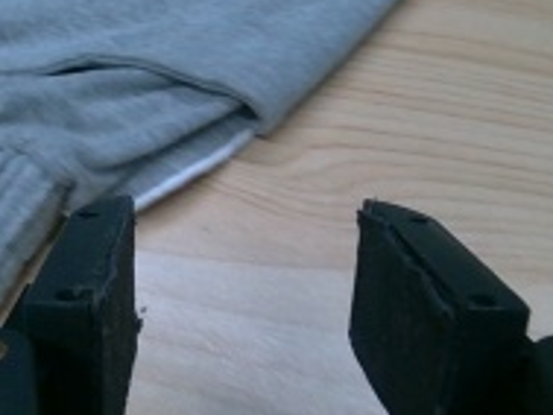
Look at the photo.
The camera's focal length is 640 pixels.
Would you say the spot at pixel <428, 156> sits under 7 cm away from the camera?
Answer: No
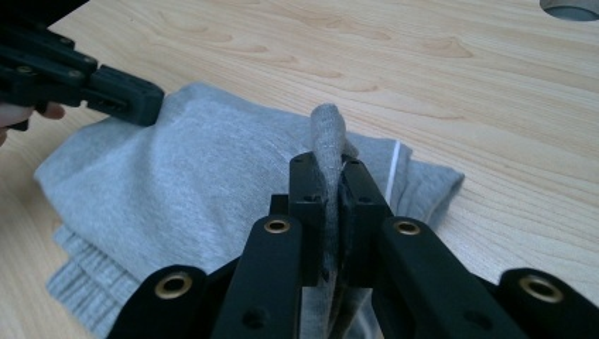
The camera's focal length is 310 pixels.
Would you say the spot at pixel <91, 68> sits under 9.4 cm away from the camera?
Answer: No
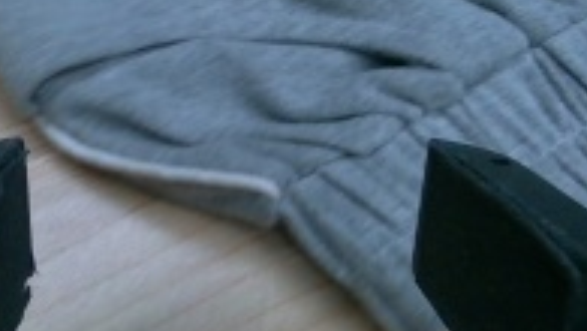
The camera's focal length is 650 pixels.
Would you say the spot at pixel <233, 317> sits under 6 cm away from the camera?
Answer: No
